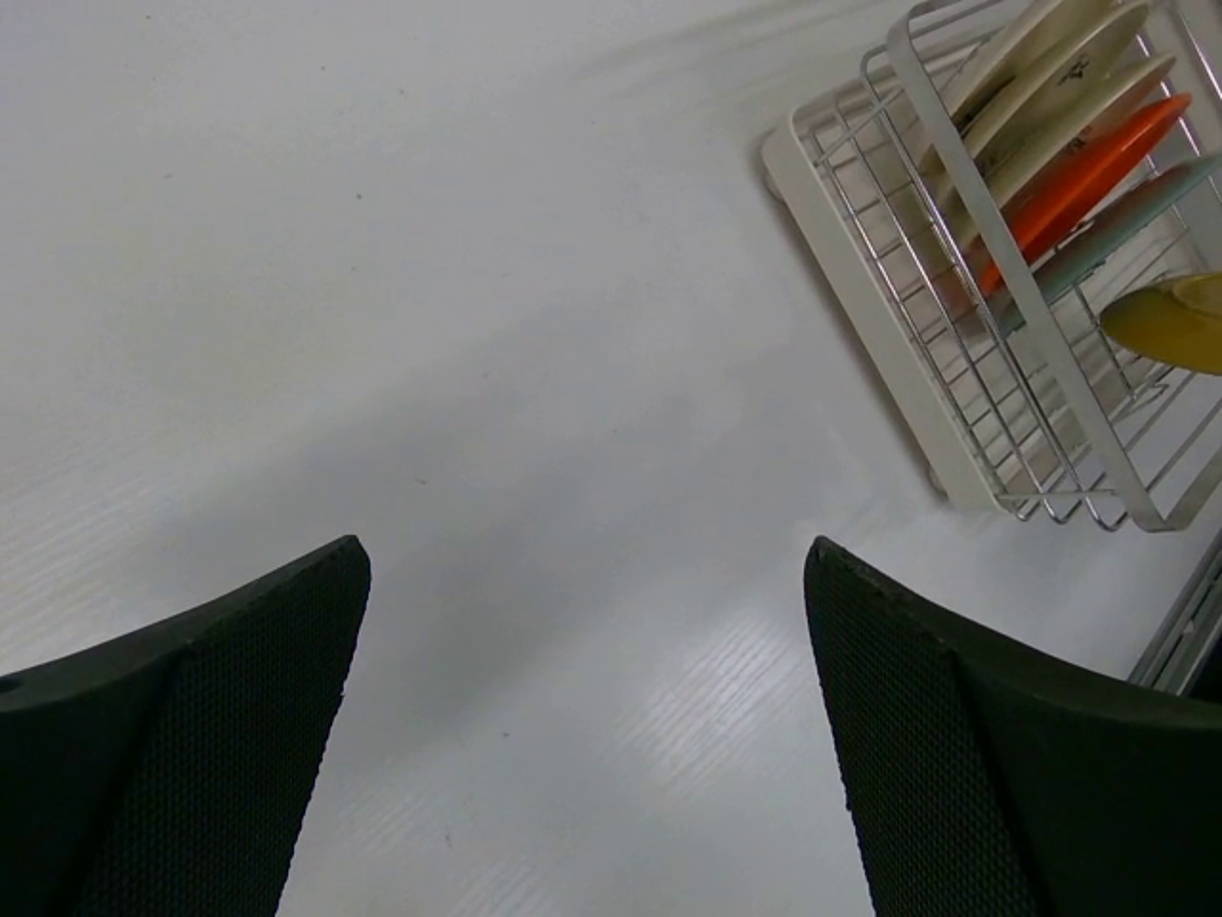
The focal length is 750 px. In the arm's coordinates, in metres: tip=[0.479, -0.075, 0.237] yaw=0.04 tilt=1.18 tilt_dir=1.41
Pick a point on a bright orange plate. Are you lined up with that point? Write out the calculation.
Bright orange plate: pixel (1075, 182)
Going straight down, the gripper lands at: (394, 607)
Gap right in the image ≈ 0.317 m
Gap up in the image ≈ 0.229 m
Image right, in the arm's axes = (cos(yaw), sin(yaw)) = (cos(0.04), sin(0.04)) = (0.999, 0.040)
Image up, in the arm's axes = (-sin(yaw), cos(yaw)) = (-0.040, 0.999)
Move = gap right · image right + gap up · image up = 0.317 · (0.999, 0.040) + 0.229 · (-0.040, 0.999) = (0.308, 0.241) m
Target = tip + move = (0.479, -0.075) + (0.308, 0.241) = (0.787, 0.166) m
Distance to move = √(0.308² + 0.241²) = 0.391 m
Lined up (within 0.02 m)? 0.391 ≥ 0.02, so no
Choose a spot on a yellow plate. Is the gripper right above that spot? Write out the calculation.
Yellow plate: pixel (1169, 323)
Going straight down, the gripper lands at: (394, 607)
Gap right in the image ≈ 0.373 m
Gap up in the image ≈ 0.156 m
Image right, in the arm's axes = (cos(yaw), sin(yaw)) = (cos(0.04), sin(0.04)) = (0.999, 0.040)
Image up, in the arm's axes = (-sin(yaw), cos(yaw)) = (-0.040, 0.999)
Move = gap right · image right + gap up · image up = 0.373 · (0.999, 0.040) + 0.156 · (-0.040, 0.999) = (0.366, 0.171) m
Target = tip + move = (0.479, -0.075) + (0.366, 0.171) = (0.845, 0.096) m
Distance to move = √(0.366² + 0.171²) = 0.404 m
Lined up (within 0.02 m)? 0.404 ≥ 0.02, so no
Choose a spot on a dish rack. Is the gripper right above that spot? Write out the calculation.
Dish rack: pixel (1037, 419)
Going straight down, the gripper lands at: (394, 607)
Gap right in the image ≈ 0.352 m
Gap up in the image ≈ 0.119 m
Image right, in the arm's axes = (cos(yaw), sin(yaw)) = (cos(0.04), sin(0.04)) = (0.999, 0.040)
Image up, in the arm's axes = (-sin(yaw), cos(yaw)) = (-0.040, 0.999)
Move = gap right · image right + gap up · image up = 0.352 · (0.999, 0.040) + 0.119 · (-0.040, 0.999) = (0.347, 0.133) m
Target = tip + move = (0.479, -0.075) + (0.347, 0.133) = (0.826, 0.058) m
Distance to move = √(0.347² + 0.133²) = 0.372 m
Lined up (within 0.02 m)? 0.372 ≥ 0.02, so no
